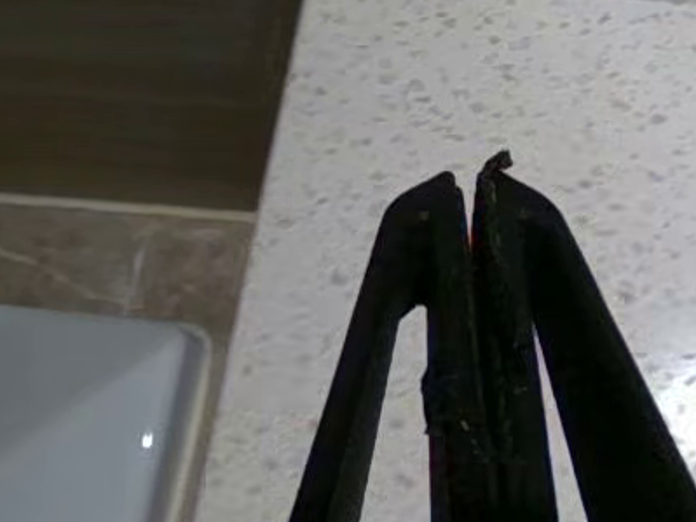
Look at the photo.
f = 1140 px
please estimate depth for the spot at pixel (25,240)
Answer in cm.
About 63.6 cm
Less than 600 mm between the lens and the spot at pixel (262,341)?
Yep
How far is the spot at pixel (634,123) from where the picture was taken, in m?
About 0.337 m
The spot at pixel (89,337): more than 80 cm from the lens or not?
Nope
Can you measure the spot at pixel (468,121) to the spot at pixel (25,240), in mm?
About 366 mm
